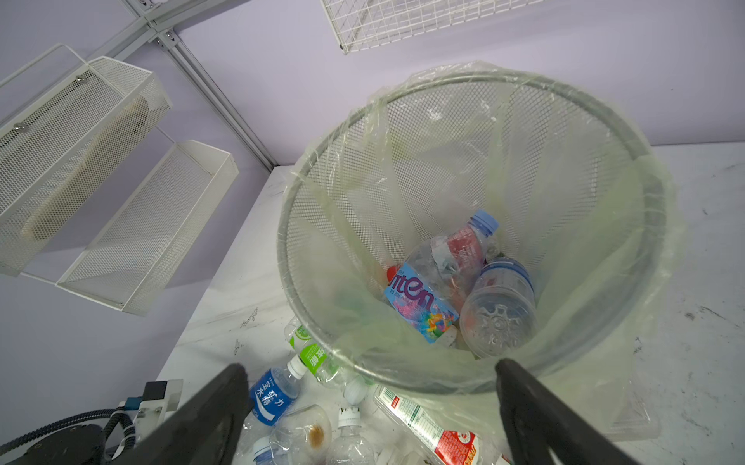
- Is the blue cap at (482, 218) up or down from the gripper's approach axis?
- Down.
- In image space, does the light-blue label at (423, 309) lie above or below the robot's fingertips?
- Above.
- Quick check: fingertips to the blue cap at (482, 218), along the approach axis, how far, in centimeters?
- Around 23.0 cm.
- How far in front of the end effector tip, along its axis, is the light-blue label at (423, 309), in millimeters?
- Around 174 mm.
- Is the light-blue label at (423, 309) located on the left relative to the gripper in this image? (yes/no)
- No.
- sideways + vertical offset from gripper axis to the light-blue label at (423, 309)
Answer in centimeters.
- 6.8 cm right / 13.7 cm down.
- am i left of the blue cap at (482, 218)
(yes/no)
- Yes.
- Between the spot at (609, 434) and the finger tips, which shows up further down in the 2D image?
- The spot at (609, 434).
